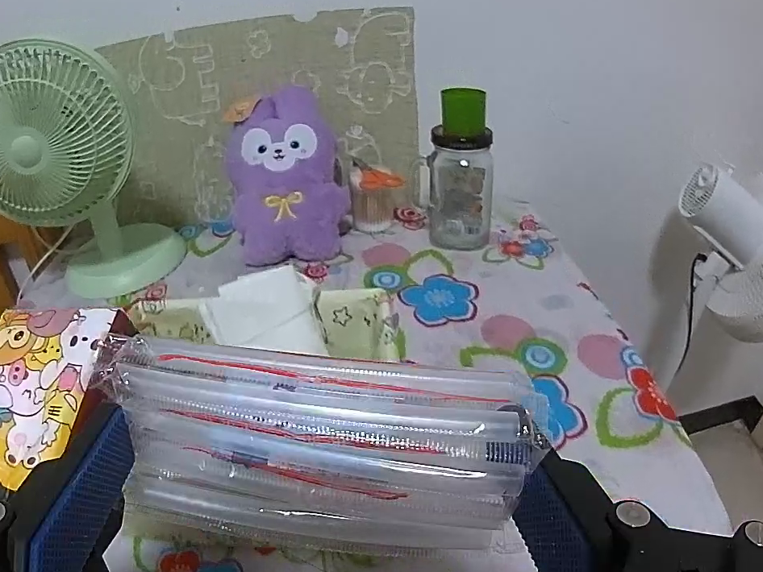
<question>Which way would a fan aimed from the purple plush at the green desk fan push the air, right or left as seen by the camera?</question>
<answer>left</answer>
<question>If the green desk fan were moved halfway toward the purple plush, would it then be left of the purple plush in the camera's view?</question>
<answer>yes</answer>
<question>Cropping slivers off the image's upper edge, which object is lost sooner, the green desk fan or the purple plush?</question>
<answer>the green desk fan</answer>
